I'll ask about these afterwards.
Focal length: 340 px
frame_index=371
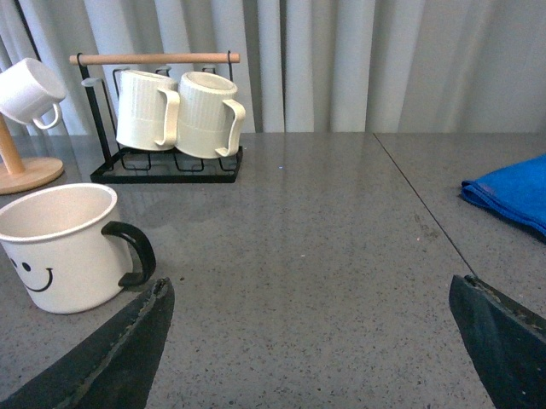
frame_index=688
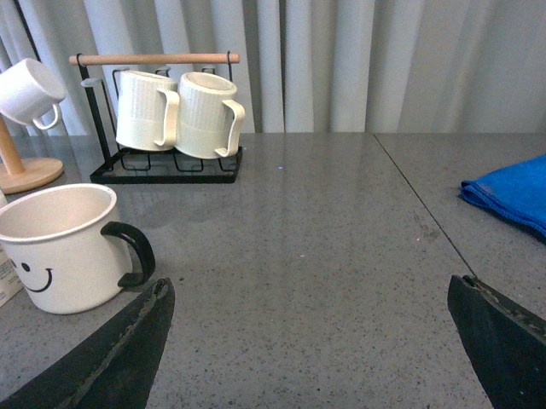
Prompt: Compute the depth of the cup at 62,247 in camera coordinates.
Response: 25.6cm

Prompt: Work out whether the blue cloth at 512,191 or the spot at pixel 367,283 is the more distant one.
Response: the blue cloth at 512,191

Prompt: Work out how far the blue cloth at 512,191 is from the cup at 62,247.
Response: 50.1cm

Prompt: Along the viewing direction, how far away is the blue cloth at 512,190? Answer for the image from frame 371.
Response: 43.1cm

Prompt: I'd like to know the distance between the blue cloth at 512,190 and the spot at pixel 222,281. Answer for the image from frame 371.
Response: 38.1cm

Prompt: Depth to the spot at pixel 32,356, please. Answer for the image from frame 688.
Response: 25.9cm

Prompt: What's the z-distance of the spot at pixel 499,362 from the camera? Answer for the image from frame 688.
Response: 8.0cm

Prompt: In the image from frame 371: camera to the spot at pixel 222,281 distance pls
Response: 32.9cm

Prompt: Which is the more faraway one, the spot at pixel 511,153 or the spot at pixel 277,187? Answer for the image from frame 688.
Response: the spot at pixel 511,153

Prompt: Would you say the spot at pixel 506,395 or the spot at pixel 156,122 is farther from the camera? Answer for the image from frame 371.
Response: the spot at pixel 156,122

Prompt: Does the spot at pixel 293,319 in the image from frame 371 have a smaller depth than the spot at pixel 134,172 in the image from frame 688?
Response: yes

